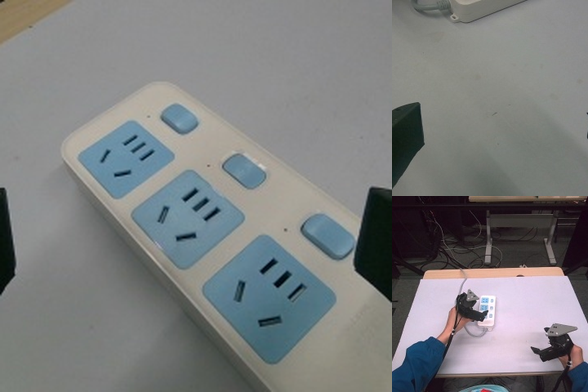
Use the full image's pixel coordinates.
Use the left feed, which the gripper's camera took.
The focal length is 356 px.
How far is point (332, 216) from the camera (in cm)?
13.6
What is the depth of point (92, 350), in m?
0.15
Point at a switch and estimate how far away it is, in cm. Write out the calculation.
Position in the image: (327, 235)
Edge pixels: (318, 248), (338, 224)
Apparent size = √((338 - 318)² + (248 - 224)²) = 31 px
True size ≈ 1.2 cm
Depth = focal length × true size / apparent size = 356 × 1.2 / 31 = 13.8 cm
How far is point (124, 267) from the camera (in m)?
0.17
